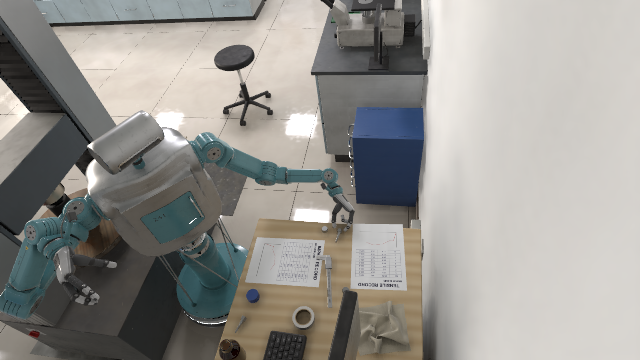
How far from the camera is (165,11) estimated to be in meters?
4.68

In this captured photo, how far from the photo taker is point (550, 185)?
438 millimetres

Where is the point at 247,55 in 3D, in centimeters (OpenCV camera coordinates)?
(-57.8, -99.2, 303.4)

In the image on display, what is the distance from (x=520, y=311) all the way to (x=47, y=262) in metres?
1.19

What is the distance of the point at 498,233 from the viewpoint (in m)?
0.64

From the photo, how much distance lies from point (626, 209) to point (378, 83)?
2137 millimetres

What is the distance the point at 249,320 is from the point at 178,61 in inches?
141.28

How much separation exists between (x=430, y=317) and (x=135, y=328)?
1390 millimetres

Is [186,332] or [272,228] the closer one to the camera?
[272,228]

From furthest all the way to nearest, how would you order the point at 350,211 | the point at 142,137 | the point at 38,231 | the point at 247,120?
1. the point at 247,120
2. the point at 350,211
3. the point at 142,137
4. the point at 38,231

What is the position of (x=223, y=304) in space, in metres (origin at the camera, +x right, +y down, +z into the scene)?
(-0.500, 0.645, 1.974)

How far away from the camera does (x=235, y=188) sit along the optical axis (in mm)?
2858

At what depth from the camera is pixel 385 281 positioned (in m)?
1.45

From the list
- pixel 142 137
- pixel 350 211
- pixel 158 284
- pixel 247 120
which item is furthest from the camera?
pixel 247 120

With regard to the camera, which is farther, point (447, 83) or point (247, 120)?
point (247, 120)

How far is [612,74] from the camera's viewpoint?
32.3 cm

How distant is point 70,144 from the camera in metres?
1.83

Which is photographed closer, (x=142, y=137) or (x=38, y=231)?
(x=38, y=231)

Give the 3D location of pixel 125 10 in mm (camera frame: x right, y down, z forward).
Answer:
(-2409, -2099, 4717)

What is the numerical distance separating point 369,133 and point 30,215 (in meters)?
1.68

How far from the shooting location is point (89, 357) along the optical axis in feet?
7.02

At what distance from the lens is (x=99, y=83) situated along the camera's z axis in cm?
408.5

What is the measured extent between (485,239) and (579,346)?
1.230ft
